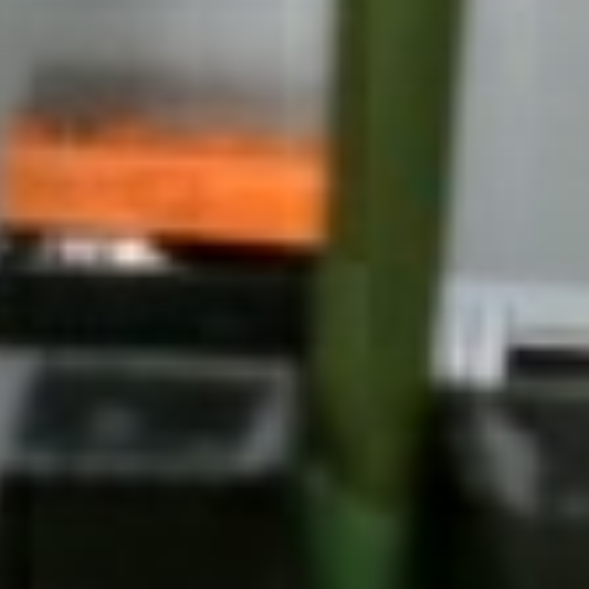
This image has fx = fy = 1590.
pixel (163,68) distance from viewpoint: 26.6 centimetres
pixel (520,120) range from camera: 26.4 centimetres
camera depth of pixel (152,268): 26.1 centimetres
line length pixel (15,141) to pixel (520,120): 8.3 centimetres
